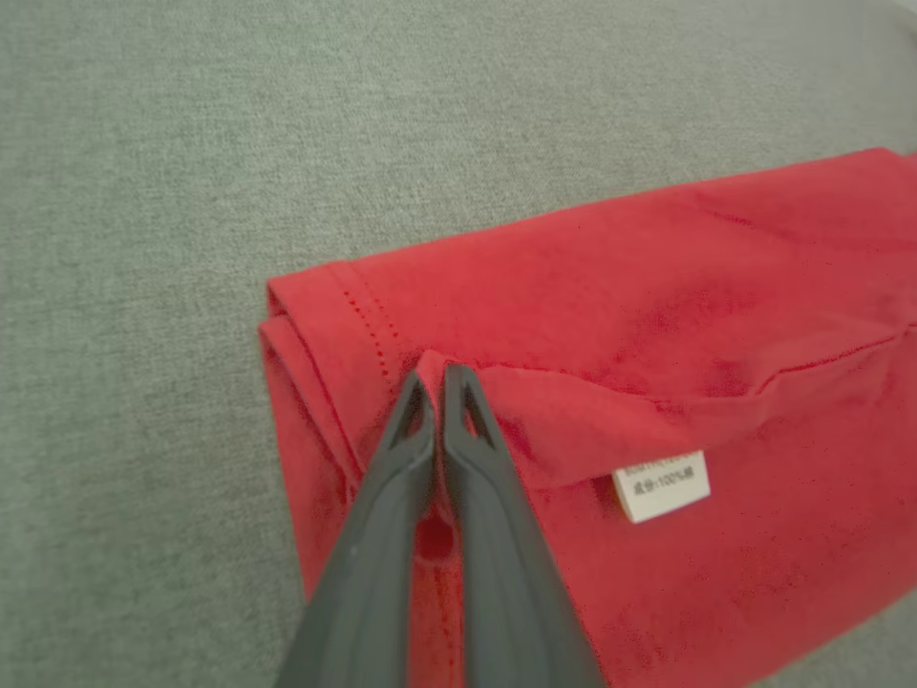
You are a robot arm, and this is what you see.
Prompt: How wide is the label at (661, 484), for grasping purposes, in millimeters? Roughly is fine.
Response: 12

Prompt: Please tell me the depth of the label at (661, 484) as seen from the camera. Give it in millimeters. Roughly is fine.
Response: 106

